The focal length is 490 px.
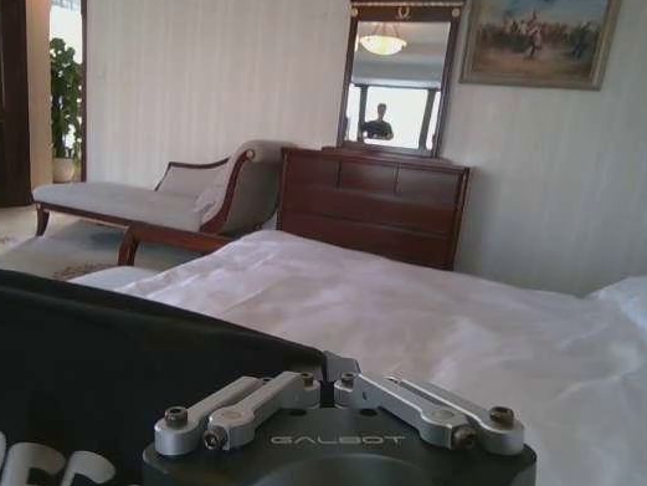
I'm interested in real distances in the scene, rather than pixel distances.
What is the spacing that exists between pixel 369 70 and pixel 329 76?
0.964 feet

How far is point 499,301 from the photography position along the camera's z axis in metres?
1.207

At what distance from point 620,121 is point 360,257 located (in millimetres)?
2311

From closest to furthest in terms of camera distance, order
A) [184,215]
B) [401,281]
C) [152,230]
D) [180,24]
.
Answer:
[401,281] → [152,230] → [184,215] → [180,24]

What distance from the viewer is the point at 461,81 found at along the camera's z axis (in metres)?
3.136

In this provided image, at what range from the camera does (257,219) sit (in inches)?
133.86

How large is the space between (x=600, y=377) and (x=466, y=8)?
283.2 cm

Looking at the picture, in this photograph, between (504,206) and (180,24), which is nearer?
(504,206)

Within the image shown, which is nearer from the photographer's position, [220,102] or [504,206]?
[504,206]

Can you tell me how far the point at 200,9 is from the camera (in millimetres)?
3632

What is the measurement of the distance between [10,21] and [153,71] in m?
1.617

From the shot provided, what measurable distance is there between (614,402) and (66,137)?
224.58 inches

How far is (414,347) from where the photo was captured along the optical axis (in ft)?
2.764

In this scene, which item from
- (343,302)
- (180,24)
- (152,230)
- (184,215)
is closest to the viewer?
(343,302)

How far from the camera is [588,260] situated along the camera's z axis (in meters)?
3.066

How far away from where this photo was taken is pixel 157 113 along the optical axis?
3898 millimetres

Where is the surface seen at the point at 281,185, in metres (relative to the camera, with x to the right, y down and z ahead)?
(-0.277, -0.369, 3.152)

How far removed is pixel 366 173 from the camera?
2.937 metres

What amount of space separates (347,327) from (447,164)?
214.7 centimetres

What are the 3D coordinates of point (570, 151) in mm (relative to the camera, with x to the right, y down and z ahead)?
(1482, -552, 3008)

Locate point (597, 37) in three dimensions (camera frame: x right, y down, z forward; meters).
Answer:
(1.558, -1.167, 2.865)

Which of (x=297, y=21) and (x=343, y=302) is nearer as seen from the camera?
(x=343, y=302)

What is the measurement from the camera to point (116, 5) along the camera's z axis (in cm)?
385.6
